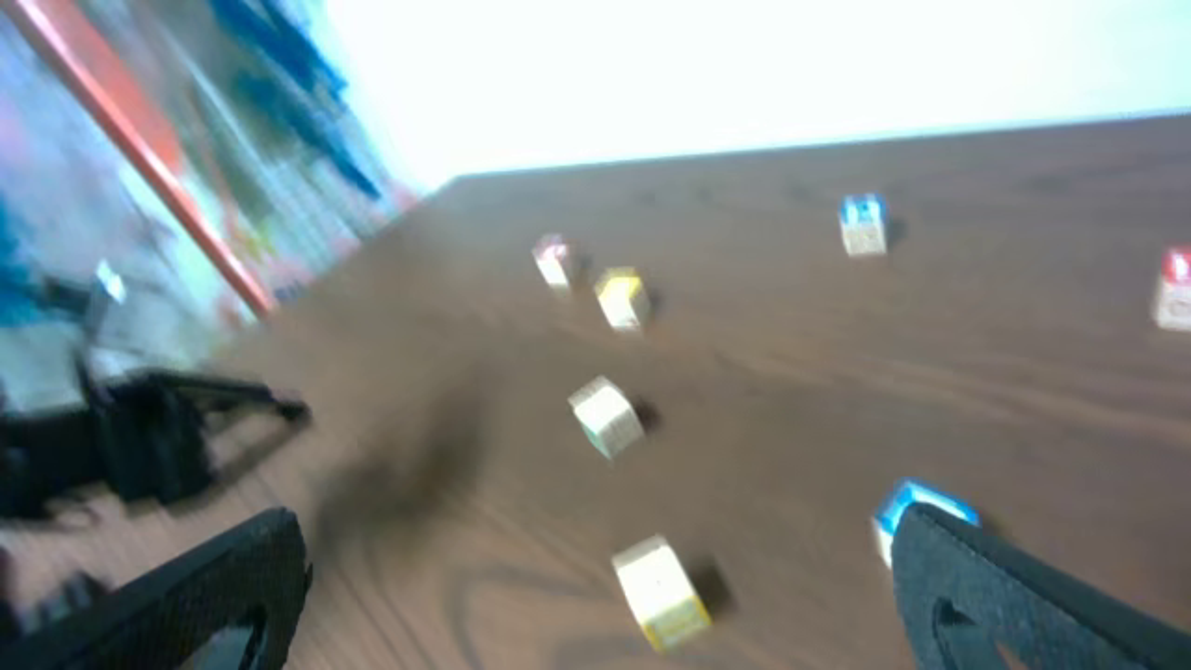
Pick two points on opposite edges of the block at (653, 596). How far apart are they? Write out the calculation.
Real span ≈ 3.0 cm
Edge pixels: (632, 608), (687, 578)
Span in the image = √((687 − 632)² + (608 − 578)²) = 63 px
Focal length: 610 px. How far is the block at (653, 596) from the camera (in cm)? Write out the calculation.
Depth = focal length × real span / span in the image = 610 × 3.0 / 63 = 29.0 cm
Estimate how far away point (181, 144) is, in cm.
102.7
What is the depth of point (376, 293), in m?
0.812
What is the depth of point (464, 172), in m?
1.163
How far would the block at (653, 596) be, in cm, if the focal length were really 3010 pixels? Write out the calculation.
Depth = focal length × real span / span in the image = 3010 × 3.0 / 63 = 143.3 cm
